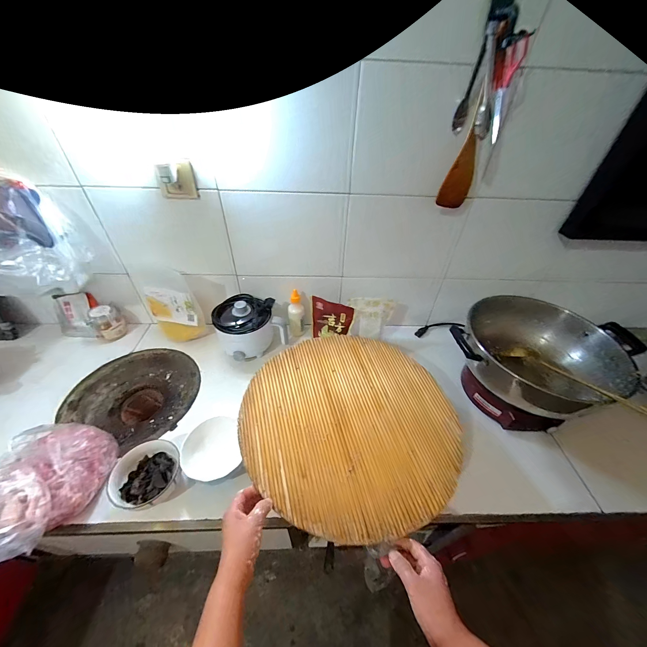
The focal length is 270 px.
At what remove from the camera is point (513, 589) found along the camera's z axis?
1.002 m

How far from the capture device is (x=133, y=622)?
94.3 centimetres

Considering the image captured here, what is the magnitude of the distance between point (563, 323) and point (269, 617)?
1.355 meters

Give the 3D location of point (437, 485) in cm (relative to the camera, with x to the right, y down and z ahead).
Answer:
(19.8, 28.1, 47.6)

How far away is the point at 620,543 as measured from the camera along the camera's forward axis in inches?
39.25

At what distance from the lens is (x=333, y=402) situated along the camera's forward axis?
59.9cm

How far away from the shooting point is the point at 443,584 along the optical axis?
14.52 inches

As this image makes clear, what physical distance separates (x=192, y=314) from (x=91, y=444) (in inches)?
16.06

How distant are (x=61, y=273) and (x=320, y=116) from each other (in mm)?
746

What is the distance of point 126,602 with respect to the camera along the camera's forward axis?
0.966 meters

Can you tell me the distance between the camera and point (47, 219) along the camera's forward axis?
690 millimetres

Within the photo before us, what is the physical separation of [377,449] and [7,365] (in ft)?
3.468

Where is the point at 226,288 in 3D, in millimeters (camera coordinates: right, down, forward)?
(-313, -112, 889)

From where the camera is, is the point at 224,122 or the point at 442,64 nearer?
the point at 442,64

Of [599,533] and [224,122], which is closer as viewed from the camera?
[224,122]

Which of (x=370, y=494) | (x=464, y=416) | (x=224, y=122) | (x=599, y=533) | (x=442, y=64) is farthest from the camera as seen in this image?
(x=599, y=533)

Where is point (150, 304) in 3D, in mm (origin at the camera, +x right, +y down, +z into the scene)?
(-549, -61, 868)

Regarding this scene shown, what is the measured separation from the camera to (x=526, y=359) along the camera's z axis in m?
0.722

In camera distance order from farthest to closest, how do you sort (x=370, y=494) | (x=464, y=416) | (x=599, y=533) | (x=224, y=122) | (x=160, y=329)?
(x=599, y=533), (x=160, y=329), (x=464, y=416), (x=224, y=122), (x=370, y=494)

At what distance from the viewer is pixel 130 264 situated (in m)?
0.831

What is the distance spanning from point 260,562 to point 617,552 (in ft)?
4.416

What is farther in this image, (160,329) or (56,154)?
(160,329)

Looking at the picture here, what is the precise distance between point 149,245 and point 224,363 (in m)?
0.407
